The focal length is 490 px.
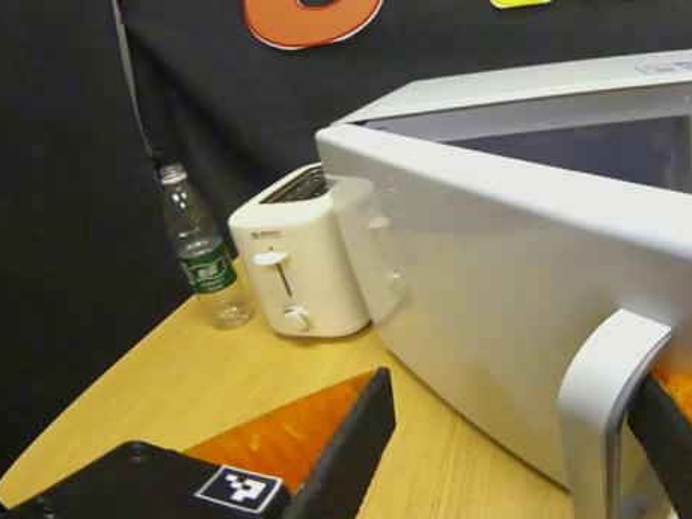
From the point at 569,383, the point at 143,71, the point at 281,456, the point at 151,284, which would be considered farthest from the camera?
the point at 151,284

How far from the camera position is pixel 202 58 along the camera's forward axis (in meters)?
0.786

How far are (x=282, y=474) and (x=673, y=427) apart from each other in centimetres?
9.4

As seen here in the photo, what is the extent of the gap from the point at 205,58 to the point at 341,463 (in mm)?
850

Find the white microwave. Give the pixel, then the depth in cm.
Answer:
(677,135), 31.4 cm

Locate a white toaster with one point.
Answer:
(297, 270)

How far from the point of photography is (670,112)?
28.0cm

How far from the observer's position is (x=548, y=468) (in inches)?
10.21

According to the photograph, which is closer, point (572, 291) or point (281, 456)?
point (281, 456)

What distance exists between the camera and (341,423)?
0.125m

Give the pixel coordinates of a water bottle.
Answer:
(202,263)

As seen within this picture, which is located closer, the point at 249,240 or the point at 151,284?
the point at 249,240

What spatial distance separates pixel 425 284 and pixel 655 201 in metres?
0.166

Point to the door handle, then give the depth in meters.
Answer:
[602,421], 0.124 meters

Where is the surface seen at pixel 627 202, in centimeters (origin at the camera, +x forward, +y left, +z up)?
(12.9, -8.6, 1.8)

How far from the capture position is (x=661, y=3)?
1.764 ft

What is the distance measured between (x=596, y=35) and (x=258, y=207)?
596 mm

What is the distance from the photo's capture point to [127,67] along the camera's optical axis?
789mm

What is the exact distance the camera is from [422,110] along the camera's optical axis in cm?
34.4

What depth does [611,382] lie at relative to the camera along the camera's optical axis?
0.404ft

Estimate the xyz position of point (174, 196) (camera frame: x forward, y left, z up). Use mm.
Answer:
(506, 193, 65)
